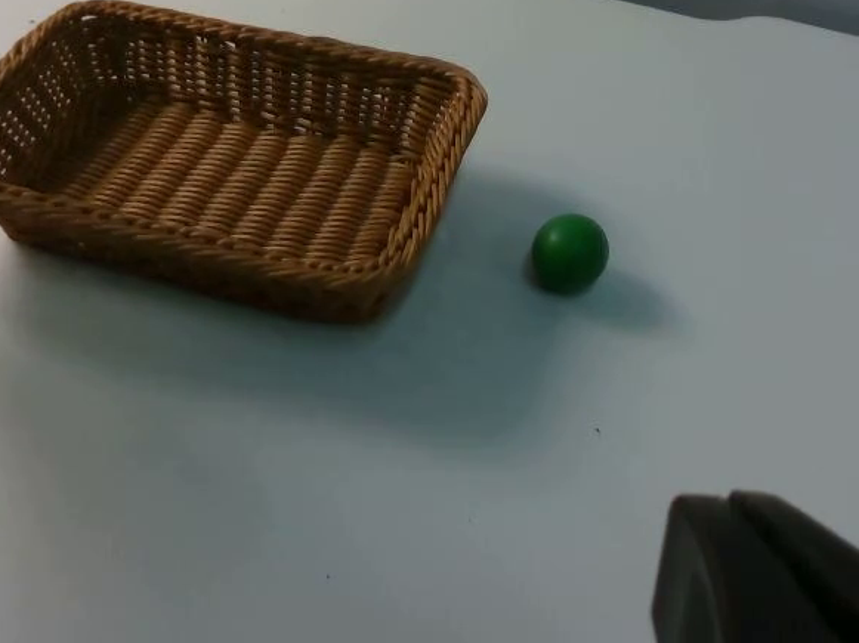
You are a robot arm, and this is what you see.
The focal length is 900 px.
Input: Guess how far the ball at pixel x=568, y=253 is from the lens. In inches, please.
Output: 19.4 inches
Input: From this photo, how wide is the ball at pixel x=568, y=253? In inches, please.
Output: 1.7 inches
